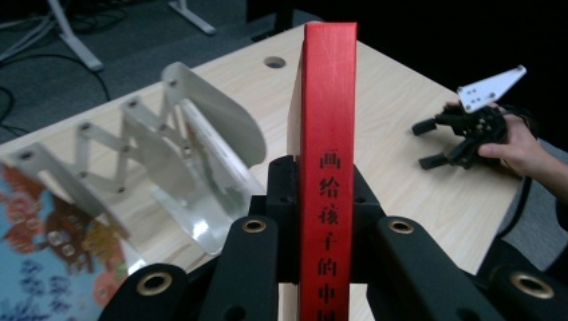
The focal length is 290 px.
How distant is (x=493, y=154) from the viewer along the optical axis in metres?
0.42

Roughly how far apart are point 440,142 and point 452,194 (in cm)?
11.7

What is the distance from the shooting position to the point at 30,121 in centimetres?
130.2

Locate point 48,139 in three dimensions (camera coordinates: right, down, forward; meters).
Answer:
(-0.362, -0.032, 0.444)

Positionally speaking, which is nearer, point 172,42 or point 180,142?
point 180,142

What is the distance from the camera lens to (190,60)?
1.73 m

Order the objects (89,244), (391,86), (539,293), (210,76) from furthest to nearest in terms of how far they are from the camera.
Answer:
1. (391,86)
2. (210,76)
3. (89,244)
4. (539,293)

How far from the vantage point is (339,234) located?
68mm

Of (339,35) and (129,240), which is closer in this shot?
(339,35)

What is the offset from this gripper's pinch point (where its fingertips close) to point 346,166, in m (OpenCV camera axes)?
(0.005, -0.006, -0.045)

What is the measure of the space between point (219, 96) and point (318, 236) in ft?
0.85

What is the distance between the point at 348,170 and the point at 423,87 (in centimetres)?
67.5

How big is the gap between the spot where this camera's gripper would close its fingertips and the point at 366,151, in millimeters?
413

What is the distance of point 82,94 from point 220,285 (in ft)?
5.75

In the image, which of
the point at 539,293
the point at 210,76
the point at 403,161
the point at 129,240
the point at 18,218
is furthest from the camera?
the point at 210,76

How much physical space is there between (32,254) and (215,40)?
6.296 feet

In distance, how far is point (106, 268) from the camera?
29.1 centimetres

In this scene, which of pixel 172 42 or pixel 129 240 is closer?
pixel 129 240

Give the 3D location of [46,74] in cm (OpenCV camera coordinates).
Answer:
(-124.9, -45.5, 151.4)

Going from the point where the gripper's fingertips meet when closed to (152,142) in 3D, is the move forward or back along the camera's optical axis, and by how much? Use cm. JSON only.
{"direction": "forward", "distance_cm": 18.0}

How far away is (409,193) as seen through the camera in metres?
0.46

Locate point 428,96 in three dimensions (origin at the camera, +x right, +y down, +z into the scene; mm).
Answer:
(312, -138, 627)

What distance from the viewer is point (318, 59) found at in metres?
0.07

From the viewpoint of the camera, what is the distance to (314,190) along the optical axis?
0.07m

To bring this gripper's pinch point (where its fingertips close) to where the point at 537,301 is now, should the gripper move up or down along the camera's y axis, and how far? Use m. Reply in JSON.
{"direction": "down", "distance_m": 0.017}

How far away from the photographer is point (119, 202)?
0.39m

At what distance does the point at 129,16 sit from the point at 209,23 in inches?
21.41
